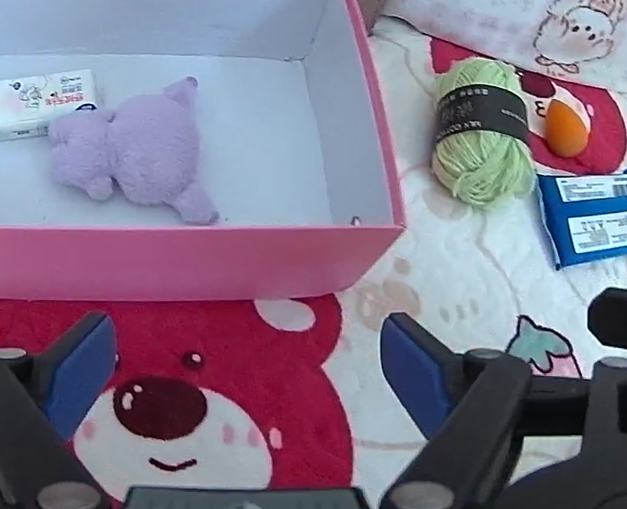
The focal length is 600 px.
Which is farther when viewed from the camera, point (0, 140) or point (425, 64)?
point (425, 64)

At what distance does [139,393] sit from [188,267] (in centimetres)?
8.5

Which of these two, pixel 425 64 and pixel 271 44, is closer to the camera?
pixel 271 44

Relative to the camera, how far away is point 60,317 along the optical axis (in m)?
0.34

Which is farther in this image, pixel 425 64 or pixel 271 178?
pixel 425 64

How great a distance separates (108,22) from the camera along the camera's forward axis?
1.294 ft

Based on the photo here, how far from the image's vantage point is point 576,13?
491 millimetres

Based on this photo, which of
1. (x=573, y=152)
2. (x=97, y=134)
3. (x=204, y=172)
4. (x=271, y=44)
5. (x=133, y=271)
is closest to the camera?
(x=133, y=271)

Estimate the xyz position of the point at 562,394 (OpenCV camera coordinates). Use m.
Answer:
(0.041, 0.024, 0.092)

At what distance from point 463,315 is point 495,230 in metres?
0.08

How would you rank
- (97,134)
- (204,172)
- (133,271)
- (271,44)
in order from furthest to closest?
(271,44) → (204,172) → (97,134) → (133,271)

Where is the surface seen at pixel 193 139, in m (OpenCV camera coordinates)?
(-0.078, -0.075, 0.382)

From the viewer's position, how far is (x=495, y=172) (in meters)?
0.42

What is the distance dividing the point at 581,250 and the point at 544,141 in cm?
11.7

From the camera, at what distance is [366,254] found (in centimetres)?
33.3

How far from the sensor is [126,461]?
32.0 cm

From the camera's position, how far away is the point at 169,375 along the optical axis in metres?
0.35

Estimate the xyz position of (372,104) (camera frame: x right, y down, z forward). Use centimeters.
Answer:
(3.6, -8.8, 34.8)

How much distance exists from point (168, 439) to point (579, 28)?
496 millimetres

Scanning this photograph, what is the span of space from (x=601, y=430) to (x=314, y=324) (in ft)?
1.05

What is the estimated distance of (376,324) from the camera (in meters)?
0.40

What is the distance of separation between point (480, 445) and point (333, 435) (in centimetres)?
30.0

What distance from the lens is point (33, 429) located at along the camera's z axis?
0.237 feet
